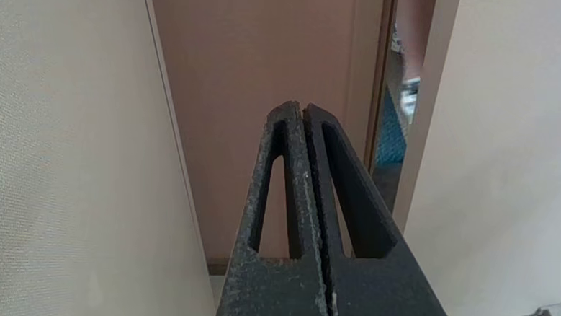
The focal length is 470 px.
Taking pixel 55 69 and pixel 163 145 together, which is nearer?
pixel 55 69

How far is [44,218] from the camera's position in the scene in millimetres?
258

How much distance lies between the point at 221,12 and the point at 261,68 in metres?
0.095

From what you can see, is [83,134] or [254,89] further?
[254,89]

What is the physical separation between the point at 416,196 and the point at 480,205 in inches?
4.18

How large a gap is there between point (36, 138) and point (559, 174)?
0.673 metres

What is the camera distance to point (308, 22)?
57.9 cm

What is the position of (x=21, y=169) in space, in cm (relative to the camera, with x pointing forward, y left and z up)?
(23.5, 13.3, -0.6)

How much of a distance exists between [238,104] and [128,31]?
256 millimetres

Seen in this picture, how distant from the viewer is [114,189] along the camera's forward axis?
1.264 ft

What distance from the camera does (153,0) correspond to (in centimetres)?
55.4

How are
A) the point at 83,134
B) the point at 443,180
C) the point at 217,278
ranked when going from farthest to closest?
the point at 217,278, the point at 443,180, the point at 83,134

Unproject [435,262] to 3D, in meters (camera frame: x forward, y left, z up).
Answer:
(0.783, -0.251, -0.170)

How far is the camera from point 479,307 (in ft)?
2.918

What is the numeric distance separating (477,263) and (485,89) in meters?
0.358

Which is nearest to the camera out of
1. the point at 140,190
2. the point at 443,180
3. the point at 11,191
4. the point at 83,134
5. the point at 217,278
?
the point at 11,191

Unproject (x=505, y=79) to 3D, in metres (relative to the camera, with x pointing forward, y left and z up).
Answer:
(0.554, -0.261, 0.092)

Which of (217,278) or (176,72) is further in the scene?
(217,278)

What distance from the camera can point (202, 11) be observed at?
22.68 inches

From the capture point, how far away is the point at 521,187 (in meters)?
0.682

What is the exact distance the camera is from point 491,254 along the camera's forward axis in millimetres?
781

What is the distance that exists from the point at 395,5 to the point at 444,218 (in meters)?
0.335

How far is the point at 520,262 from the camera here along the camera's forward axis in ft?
2.662
